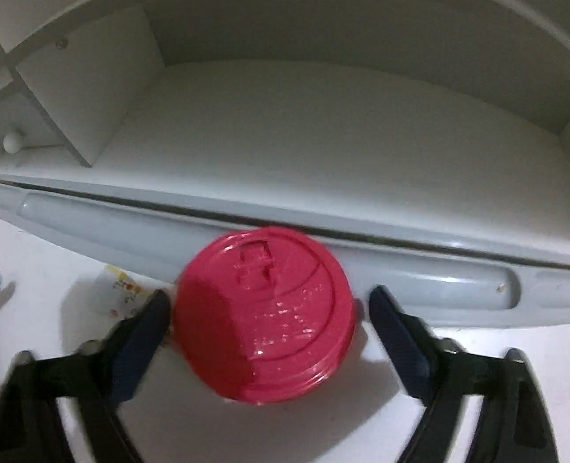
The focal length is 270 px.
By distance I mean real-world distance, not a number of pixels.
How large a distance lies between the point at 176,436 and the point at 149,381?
1.20 inches

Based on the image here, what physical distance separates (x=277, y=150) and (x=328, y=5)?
13.2 cm

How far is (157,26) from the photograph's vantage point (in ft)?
0.592

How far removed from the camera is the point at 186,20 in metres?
0.177

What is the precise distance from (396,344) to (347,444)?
2.16 inches

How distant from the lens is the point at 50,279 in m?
0.126

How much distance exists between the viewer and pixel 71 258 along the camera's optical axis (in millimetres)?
132

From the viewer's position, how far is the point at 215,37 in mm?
193

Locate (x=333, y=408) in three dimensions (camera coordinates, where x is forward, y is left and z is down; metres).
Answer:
(0.098, -0.022, 0.077)

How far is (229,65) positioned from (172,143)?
101 millimetres

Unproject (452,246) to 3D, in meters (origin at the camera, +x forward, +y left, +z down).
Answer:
(0.125, -0.089, 0.009)

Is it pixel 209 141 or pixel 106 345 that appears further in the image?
pixel 209 141

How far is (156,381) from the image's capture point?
0.104 m

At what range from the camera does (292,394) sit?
8.7 centimetres

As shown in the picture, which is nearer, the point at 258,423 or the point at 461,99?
the point at 258,423

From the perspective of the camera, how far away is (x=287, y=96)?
7.08 inches

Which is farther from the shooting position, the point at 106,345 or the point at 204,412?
the point at 204,412
